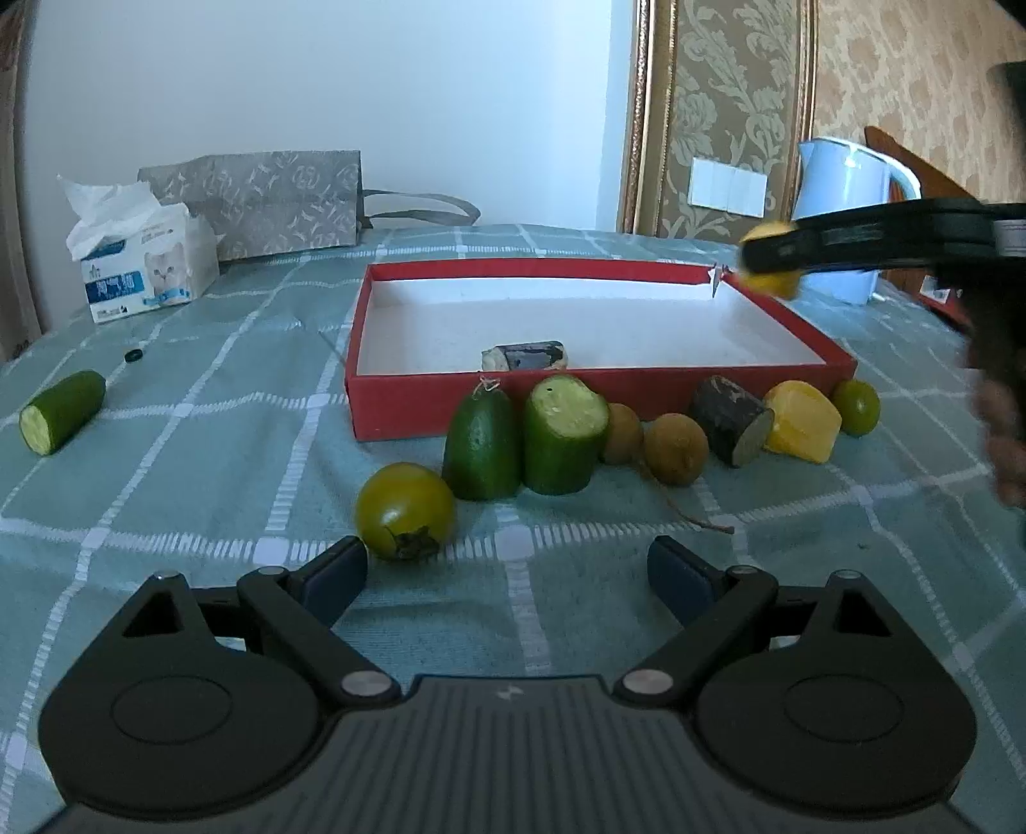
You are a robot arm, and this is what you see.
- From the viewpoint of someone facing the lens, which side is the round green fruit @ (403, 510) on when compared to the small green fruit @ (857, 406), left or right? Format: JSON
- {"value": "right"}
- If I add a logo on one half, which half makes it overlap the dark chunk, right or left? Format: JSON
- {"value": "right"}
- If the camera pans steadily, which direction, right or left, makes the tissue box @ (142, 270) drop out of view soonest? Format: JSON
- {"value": "right"}
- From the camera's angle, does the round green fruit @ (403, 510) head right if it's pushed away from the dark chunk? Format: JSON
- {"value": "no"}
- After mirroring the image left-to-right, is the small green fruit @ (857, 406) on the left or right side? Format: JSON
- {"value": "left"}
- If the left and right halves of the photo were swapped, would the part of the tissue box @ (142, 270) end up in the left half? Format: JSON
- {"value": "no"}
